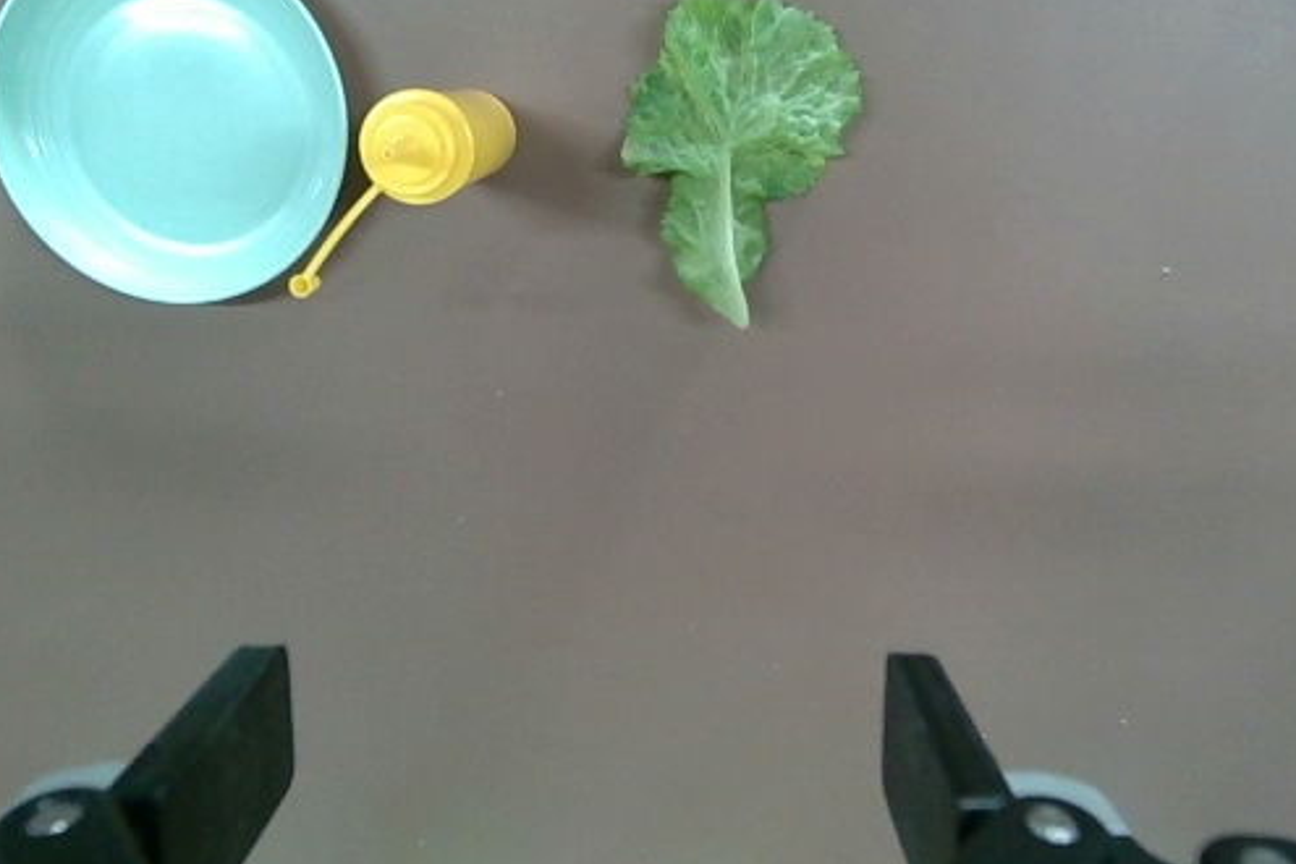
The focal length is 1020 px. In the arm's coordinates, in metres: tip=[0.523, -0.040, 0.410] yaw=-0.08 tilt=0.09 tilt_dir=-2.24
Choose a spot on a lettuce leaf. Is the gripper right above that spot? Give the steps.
Lettuce leaf: pixel (737, 134)
Spot straight below the gripper: (672, 275)
Offset right in the picture: about 0.035 m
Offset up in the picture: about 0.078 m
Picture right, in the arm's axes = (cos(yaw), sin(yaw)) = (cos(-0.08), sin(-0.08)) = (0.997, -0.080)
Picture up, in the arm's axes = (-sin(yaw), cos(yaw)) = (0.080, 0.997)
Move = offset right * picture right + offset up * picture up = 0.035 * (0.997, -0.080) + 0.078 * (0.080, 0.997) = (0.041, 0.075) m
Target = tip + move = (0.523, -0.040) + (0.041, 0.075) = (0.564, 0.035) m
Length of the move = sqrt(0.041^2 + 0.075^2) = 0.085 m
Lined up (within 0.02 m)? 0.085 >= 0.02, so no
